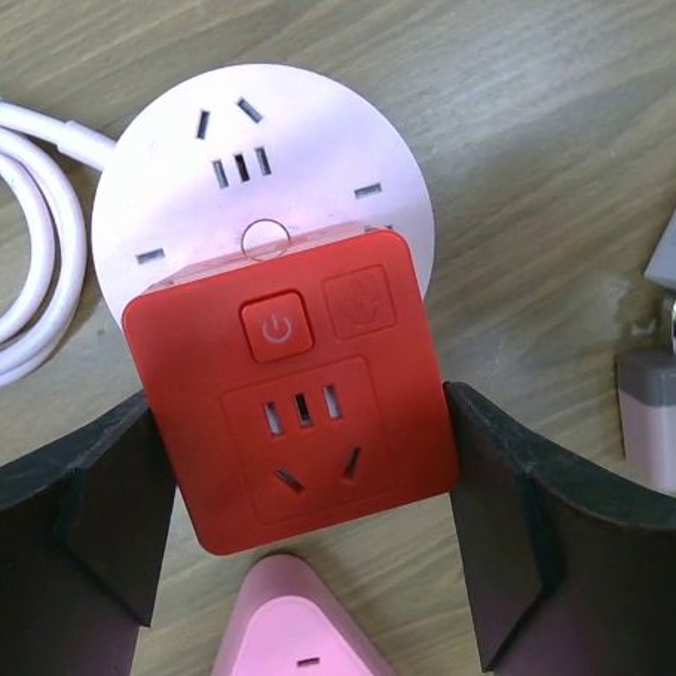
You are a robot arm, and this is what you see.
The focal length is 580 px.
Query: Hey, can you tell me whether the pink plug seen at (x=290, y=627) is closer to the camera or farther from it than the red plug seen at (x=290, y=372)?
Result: farther
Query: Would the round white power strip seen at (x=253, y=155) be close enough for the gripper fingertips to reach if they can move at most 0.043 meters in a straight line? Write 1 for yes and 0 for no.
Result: 0
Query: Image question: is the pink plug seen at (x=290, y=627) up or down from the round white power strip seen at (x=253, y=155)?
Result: down
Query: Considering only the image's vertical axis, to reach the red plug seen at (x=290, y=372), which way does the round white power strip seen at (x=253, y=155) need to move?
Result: down
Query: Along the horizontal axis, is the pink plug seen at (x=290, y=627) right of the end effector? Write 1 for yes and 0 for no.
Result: 0
